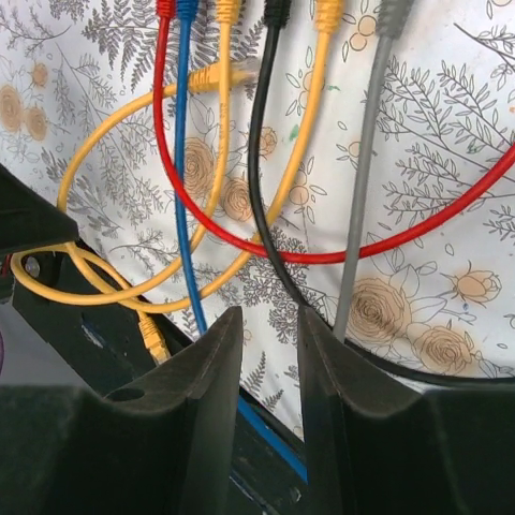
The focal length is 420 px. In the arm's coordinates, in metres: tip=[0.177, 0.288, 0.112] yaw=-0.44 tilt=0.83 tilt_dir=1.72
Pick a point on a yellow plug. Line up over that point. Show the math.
Yellow plug: pixel (155, 342)
Where the gripper would land: (357, 268)
Error right in the picture ~ -0.158 m
Error up in the picture ~ -0.079 m
Picture right, in the arm's axes = (cos(yaw), sin(yaw)) = (cos(-0.44), sin(-0.44)) = (0.905, -0.426)
Picture up, in the arm's axes = (-sin(yaw), cos(yaw)) = (0.426, 0.905)
Move = error right * picture right + error up * picture up = -0.158 * (0.905, -0.426) + (-0.079) * (0.426, 0.905) = (-0.177, -0.004) m
Target = tip + move = (0.177, 0.288) + (-0.177, -0.004) = (0.000, 0.284) m
Distance to move = sqrt((-0.177)**2 + (-0.004)**2) = 0.177 m
Lined up before the move (within 0.02 m)? 0.177 >= 0.02, so no
